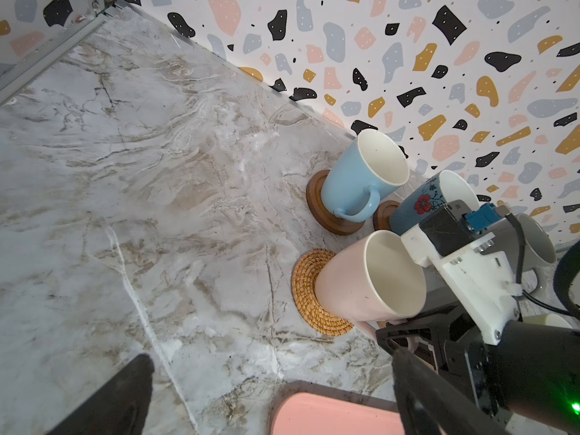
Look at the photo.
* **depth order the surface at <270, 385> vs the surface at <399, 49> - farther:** surface at <399, 49>
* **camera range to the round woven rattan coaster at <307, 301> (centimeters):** 30
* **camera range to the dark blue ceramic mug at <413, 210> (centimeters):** 38
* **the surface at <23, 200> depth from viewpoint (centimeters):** 22
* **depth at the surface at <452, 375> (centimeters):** 17
